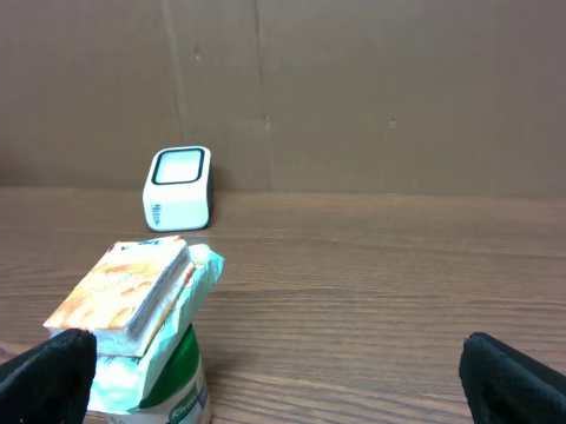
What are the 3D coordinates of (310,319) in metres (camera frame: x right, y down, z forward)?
(0.026, 0.103, 0.366)

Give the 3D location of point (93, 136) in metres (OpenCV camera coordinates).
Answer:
(-0.345, -0.139, 0.691)

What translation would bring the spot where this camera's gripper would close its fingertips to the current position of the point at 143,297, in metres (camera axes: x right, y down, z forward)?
(-0.073, 0.011, 0.108)

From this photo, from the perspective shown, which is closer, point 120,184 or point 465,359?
point 465,359

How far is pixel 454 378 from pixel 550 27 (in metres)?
0.448

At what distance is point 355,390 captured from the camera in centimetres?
29.2

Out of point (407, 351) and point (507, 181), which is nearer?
point (407, 351)

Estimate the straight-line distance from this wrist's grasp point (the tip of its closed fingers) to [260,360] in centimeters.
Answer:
24.7

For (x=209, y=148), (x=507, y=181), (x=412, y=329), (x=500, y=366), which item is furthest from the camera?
(x=209, y=148)

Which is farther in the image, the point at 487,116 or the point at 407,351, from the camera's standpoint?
the point at 487,116

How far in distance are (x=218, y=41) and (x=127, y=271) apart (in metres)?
0.452

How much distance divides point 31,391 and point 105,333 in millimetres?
126

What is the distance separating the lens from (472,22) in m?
0.489

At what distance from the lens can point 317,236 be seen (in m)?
0.508

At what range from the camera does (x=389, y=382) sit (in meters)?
0.297

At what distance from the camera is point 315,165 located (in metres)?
0.624

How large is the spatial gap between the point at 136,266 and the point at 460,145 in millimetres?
501

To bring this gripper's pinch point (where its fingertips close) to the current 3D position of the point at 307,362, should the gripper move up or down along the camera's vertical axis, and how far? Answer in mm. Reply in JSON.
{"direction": "down", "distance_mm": 91}

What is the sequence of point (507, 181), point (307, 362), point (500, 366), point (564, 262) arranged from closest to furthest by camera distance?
1. point (500, 366)
2. point (307, 362)
3. point (564, 262)
4. point (507, 181)

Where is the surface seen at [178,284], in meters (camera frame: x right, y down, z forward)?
(-0.064, 0.044, 0.234)

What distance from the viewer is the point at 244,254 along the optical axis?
0.477 metres

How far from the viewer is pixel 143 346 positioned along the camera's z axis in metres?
0.198

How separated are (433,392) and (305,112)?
1.394 ft

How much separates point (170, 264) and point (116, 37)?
523mm

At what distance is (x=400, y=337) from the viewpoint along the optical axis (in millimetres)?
337

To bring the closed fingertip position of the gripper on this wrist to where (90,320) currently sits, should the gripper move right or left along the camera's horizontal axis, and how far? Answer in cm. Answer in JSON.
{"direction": "left", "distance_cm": 9.7}

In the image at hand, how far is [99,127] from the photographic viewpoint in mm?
680
